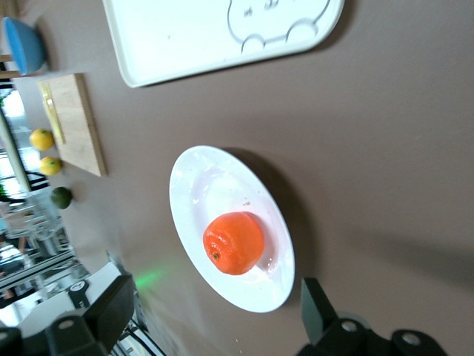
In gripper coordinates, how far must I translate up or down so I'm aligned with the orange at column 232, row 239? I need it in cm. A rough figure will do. 2 down
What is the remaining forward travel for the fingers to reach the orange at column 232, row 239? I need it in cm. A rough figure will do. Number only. 15
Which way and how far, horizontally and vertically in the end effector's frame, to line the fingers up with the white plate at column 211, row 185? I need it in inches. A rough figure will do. 1 to the left, then 1 up
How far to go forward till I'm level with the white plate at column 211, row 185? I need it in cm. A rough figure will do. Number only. 22
